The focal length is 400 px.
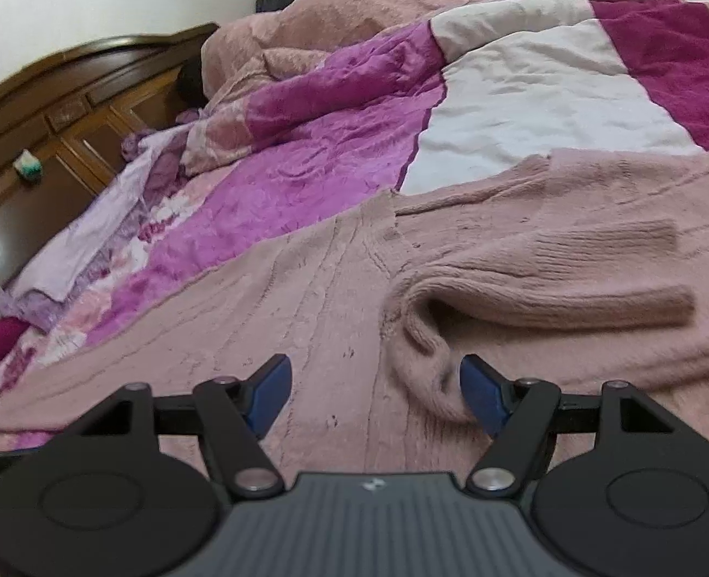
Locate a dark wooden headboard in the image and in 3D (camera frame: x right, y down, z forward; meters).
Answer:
(42,108), at (-1.099, -0.595, 0.995)

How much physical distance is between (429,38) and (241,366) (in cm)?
60.6

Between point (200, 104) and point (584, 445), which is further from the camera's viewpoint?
point (200, 104)

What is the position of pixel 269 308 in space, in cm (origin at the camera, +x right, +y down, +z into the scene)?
(-6.5, 1.6, 31.0)

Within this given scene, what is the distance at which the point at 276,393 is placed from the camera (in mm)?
115

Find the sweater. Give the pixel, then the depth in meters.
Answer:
(314, 299), 0.294 meters

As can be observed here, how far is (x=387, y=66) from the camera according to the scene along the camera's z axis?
0.631 m

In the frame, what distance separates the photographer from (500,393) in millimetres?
96

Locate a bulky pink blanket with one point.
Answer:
(424,9)

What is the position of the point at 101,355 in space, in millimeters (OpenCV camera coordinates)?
(-278, 77, 379)

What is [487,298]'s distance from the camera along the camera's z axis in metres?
0.177

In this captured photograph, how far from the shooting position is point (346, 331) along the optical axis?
10.01 inches

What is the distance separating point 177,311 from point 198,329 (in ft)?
0.191

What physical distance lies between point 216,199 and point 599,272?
2.025 ft

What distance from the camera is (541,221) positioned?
0.249m

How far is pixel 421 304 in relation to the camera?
192mm

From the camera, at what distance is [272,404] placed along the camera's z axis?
0.362ft

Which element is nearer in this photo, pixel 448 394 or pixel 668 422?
pixel 668 422

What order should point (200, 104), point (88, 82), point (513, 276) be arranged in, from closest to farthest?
1. point (513, 276)
2. point (88, 82)
3. point (200, 104)

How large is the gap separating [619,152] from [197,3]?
232.7 centimetres
